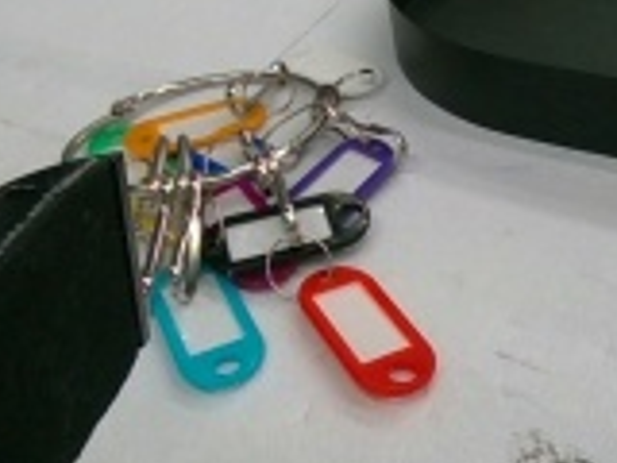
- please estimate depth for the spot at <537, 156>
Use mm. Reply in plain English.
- Approximately 257 mm.
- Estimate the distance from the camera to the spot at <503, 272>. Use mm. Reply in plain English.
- The camera is 225 mm from the spot at <503, 272>.
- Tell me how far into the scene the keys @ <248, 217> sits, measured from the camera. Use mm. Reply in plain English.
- The camera is 249 mm from the keys @ <248, 217>.
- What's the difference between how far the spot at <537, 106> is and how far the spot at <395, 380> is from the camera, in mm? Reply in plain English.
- Around 47 mm deeper.
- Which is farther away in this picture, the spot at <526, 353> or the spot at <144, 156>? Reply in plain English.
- The spot at <144, 156> lies farther out.
